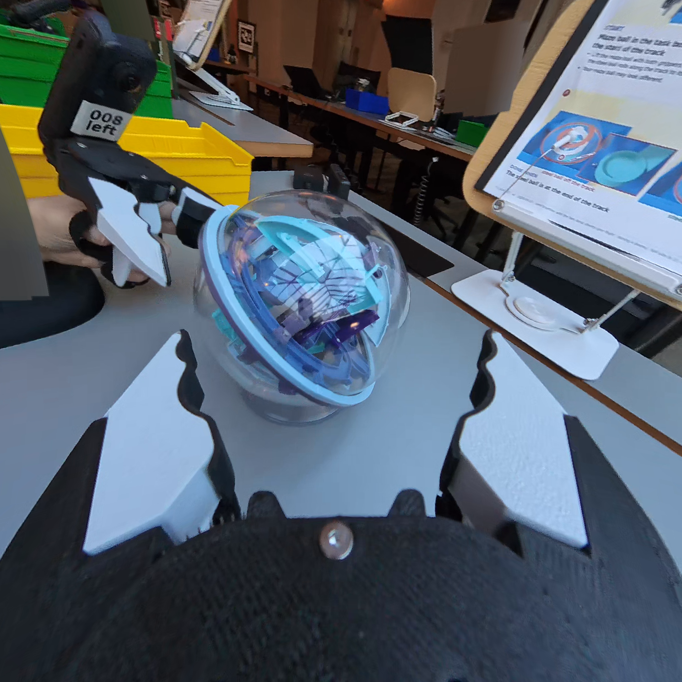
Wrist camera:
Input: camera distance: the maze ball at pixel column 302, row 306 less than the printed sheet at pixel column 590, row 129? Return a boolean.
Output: true
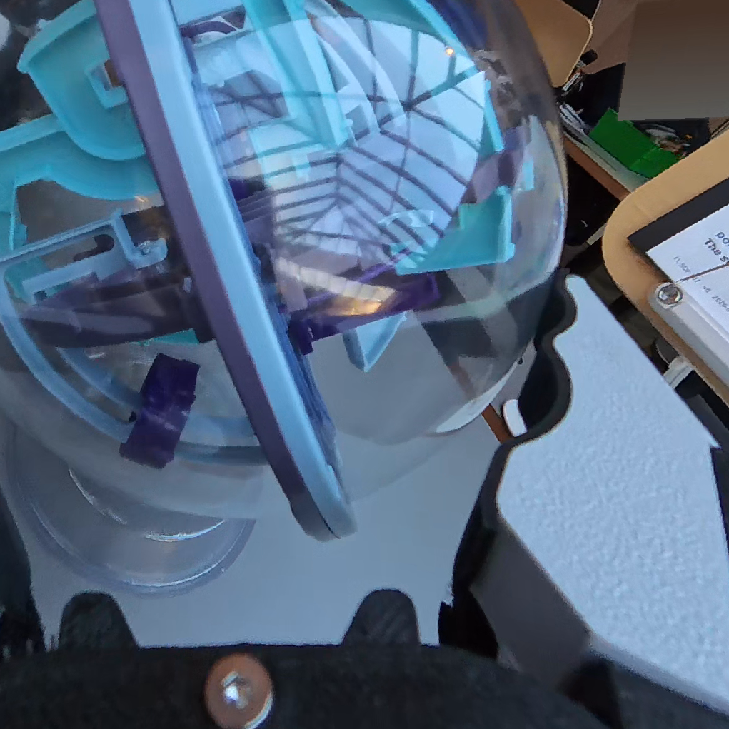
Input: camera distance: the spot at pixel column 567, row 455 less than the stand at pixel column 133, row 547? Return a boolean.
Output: true
